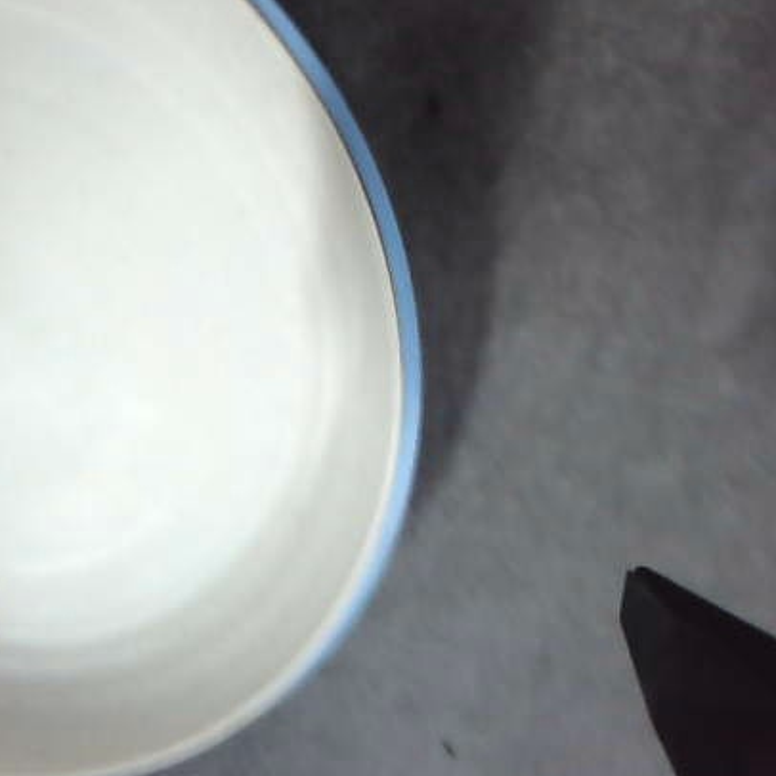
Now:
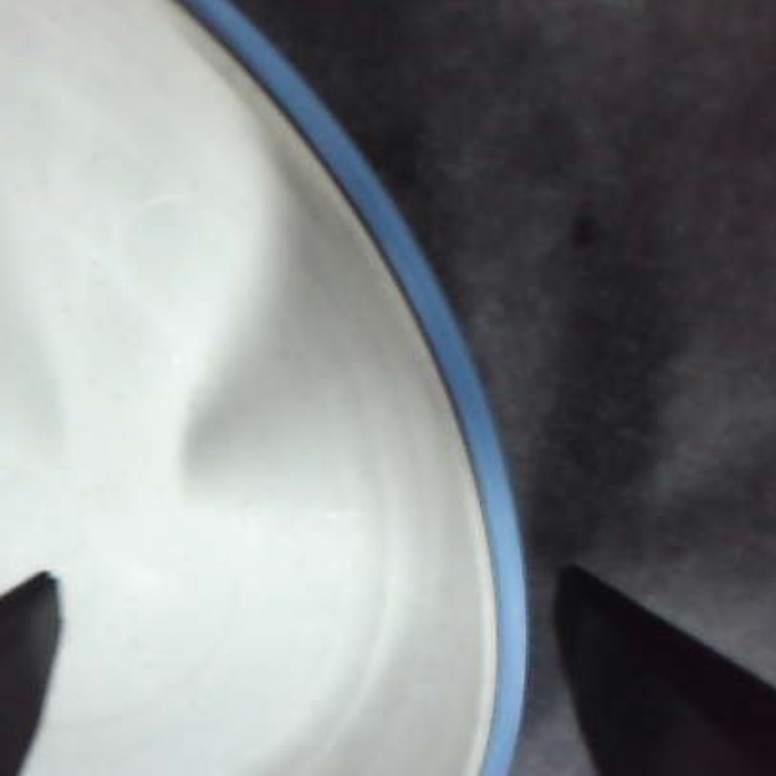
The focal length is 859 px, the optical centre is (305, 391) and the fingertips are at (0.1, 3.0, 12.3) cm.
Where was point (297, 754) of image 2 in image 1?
[262, 539]
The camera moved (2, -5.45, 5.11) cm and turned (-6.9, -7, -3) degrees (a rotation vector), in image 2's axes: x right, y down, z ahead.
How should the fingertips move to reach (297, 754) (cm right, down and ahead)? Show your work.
Match in image 1: (262, 539)
Lens distortion: small
Corrected for the turn = (262, 539) rotated by (6.9, 7, 3) degrees = (362, 434)
Parallax in y = 434 - 754 = -320 px
Pixels from centre = 434 - 391 = 43 px
Depth = (focal length * move down - pixels from centre * move ahead) / parallax = (859 * (-5.45) - 43 * 5.11) / (-320) = (-4681.55 - 219.73) / (-320) = -4901.28 / (-320) = 15.3 cm
Right of the camera = (x - centre x) * depth / focal length = (297 - 305) * 15.3 / 859 = -0.1 cm
Down from the camera = (y - centre y) * depth / focal length = (754 - 391) * 15.3 / 859 = 6.5 cm
From the fingertips = (right, down, depth) - fingertips = (-0.1, 6.5, 15.3) - (0.1, 3.0, 12.3) = (-0.2, 3.5, 3.0) cm
Is that point where the fingertips would close? no
